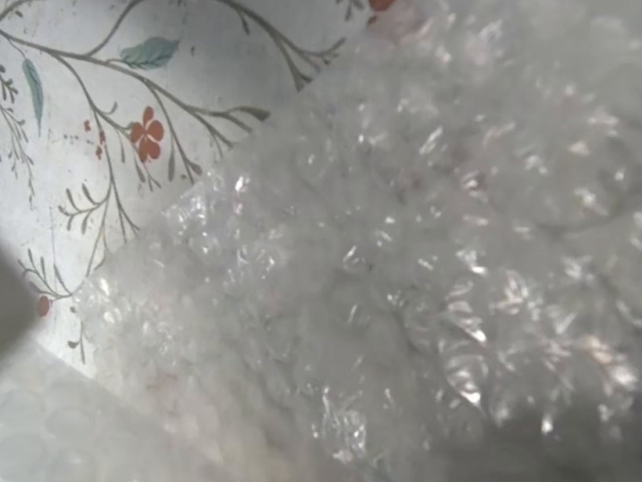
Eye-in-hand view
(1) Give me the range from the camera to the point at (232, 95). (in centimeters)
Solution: 14.3 centimeters
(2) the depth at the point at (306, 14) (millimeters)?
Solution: 127 millimeters
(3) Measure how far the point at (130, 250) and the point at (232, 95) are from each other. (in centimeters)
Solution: 6.3 centimeters
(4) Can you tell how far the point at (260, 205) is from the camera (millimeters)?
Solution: 138 millimeters
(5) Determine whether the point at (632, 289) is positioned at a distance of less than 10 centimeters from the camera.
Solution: yes
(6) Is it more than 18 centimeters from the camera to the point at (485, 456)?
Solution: no
